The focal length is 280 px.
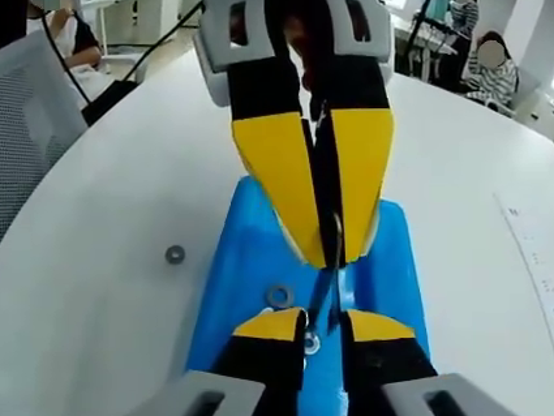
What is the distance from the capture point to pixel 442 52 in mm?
1596

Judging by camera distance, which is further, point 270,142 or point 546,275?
point 546,275

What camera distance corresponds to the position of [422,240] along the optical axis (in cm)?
24.0

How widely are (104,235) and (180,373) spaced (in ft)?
0.421

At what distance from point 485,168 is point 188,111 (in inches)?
18.31

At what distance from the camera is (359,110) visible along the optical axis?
79 mm

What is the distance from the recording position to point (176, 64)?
0.459 m

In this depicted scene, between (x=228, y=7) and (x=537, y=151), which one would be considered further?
(x=537, y=151)

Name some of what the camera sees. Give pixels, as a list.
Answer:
- tweezers (322, 292)

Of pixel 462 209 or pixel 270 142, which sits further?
pixel 462 209

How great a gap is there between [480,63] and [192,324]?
7.362ft

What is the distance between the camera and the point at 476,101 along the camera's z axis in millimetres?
1482

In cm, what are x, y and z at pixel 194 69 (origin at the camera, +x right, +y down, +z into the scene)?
(-16.0, -24.6, 44.6)

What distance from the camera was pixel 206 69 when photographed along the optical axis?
0.281 feet

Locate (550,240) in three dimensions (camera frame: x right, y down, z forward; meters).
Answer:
(0.394, 0.060, 0.252)

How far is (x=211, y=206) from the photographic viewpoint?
24.1 cm

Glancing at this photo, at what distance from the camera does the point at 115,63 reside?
2.767 ft
